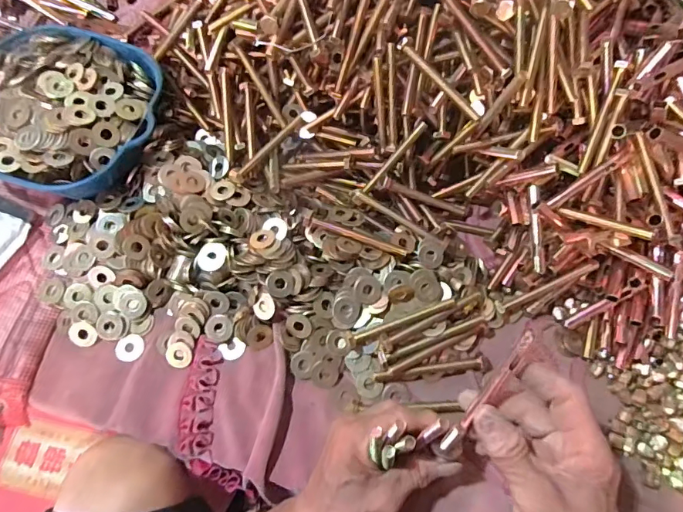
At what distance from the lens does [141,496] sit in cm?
38.4

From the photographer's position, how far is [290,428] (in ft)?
1.402

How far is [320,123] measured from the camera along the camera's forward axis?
49.3 centimetres

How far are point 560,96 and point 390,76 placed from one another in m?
0.166

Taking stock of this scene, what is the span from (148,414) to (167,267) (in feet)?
0.442

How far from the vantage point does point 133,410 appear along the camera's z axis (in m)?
0.428

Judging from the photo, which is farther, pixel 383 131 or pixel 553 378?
pixel 383 131

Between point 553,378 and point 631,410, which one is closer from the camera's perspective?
point 553,378

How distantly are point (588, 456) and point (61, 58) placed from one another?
59.0 cm

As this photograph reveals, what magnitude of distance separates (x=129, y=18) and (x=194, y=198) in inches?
12.52

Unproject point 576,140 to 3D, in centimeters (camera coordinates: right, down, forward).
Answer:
(23.2, -11.4, 44.0)

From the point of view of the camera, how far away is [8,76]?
472 millimetres

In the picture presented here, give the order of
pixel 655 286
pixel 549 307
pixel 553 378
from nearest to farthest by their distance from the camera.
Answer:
pixel 553 378 → pixel 655 286 → pixel 549 307

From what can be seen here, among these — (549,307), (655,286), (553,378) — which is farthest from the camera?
(549,307)

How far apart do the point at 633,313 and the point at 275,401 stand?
341 millimetres

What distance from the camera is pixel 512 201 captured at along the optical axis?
1.480 ft

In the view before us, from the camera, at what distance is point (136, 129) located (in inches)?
18.32

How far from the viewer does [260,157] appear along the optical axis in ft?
1.580

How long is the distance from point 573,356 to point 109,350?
0.445 m

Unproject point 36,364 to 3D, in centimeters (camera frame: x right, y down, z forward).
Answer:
(-27.8, 9.8, 43.5)

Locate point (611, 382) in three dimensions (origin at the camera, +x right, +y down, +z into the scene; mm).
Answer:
(259, 120, 437)

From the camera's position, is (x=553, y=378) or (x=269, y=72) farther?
(x=269, y=72)

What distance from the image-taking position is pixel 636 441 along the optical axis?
0.411 meters
